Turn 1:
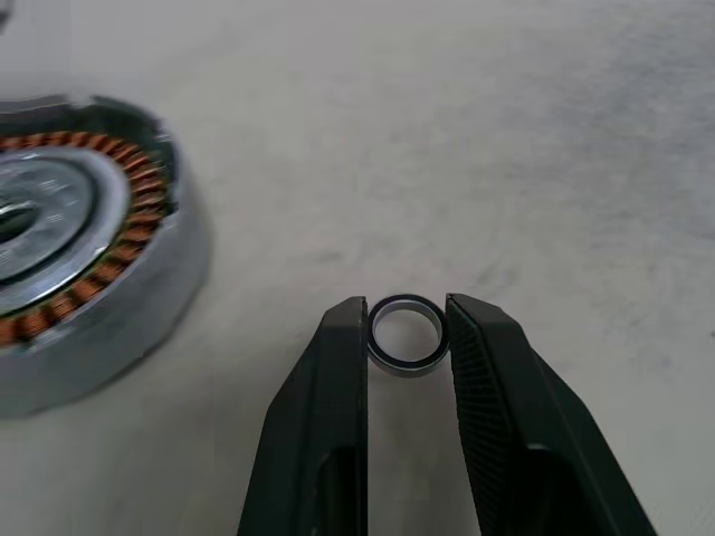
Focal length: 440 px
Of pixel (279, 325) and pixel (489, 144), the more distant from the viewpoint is pixel (489, 144).
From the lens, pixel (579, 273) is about 123 mm away.
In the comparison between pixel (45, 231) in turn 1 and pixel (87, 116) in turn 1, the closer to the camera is pixel (45, 231) in turn 1.
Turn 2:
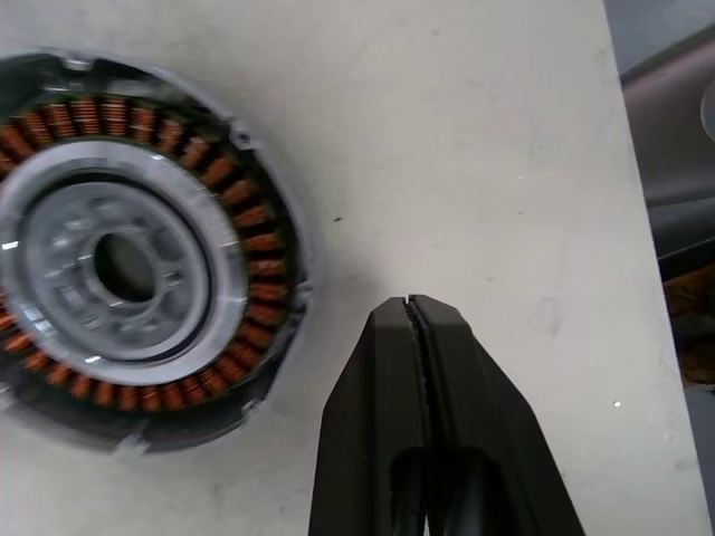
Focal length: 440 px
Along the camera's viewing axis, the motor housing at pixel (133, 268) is 110 mm out.
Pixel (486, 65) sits 99 mm from the camera.
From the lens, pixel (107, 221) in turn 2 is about 102 mm away.
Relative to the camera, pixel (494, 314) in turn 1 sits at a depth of 87 mm.
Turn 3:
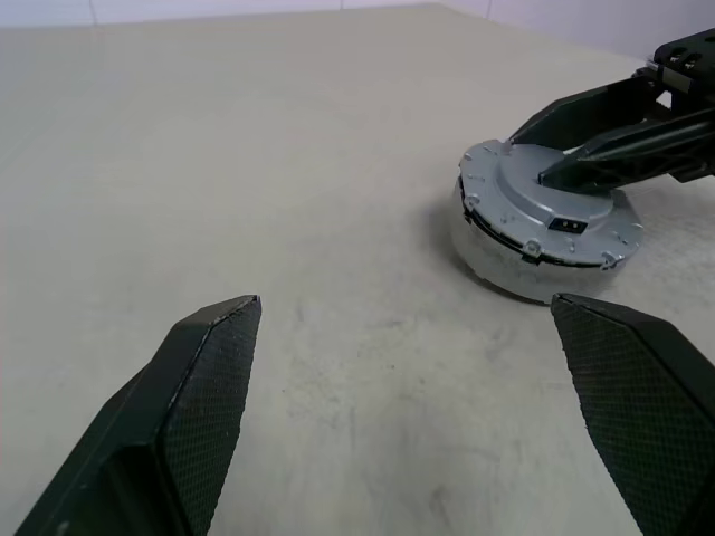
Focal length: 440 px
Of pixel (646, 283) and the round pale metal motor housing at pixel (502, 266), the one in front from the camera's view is the round pale metal motor housing at pixel (502, 266).
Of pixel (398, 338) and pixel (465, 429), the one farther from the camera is pixel (398, 338).
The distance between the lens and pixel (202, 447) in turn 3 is 68 mm.
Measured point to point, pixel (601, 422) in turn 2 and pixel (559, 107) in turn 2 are 90 mm apart.
